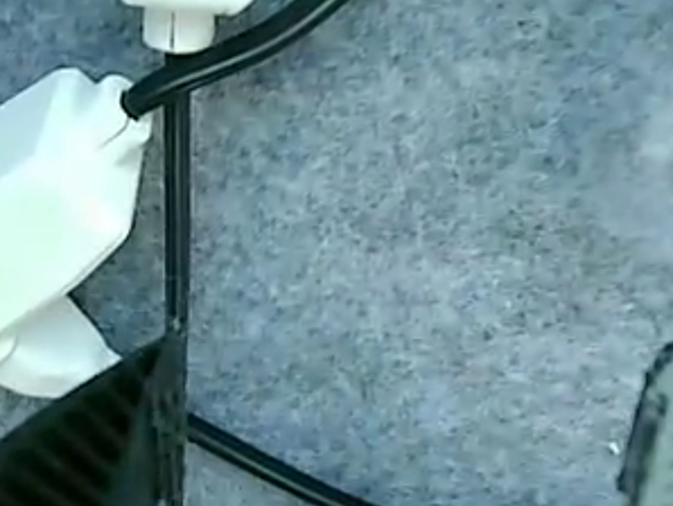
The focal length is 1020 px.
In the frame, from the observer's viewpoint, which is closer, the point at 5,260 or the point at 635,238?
the point at 5,260

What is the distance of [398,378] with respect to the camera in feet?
0.66

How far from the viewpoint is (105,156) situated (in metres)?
0.14

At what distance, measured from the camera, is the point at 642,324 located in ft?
0.64

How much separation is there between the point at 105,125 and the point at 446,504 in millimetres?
111

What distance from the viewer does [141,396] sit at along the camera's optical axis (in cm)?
12.0

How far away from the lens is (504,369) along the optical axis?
7.85 inches

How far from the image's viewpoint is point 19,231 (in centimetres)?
14.2

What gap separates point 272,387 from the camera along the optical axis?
0.20 meters

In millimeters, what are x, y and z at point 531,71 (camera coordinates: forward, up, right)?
(175, 31, 33)

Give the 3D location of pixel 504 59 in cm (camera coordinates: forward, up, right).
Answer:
(17.5, 3.3, 2.8)

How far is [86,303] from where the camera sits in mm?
194

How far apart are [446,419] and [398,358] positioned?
1.7 cm

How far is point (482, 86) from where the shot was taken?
17.6cm

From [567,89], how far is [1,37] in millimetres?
98

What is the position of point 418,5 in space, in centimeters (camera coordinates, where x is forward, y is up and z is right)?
(17.1, 4.1, 1.4)

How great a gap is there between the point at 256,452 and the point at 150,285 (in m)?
0.04

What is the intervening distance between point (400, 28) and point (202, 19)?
0.136 feet

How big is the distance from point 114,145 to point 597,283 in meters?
0.09
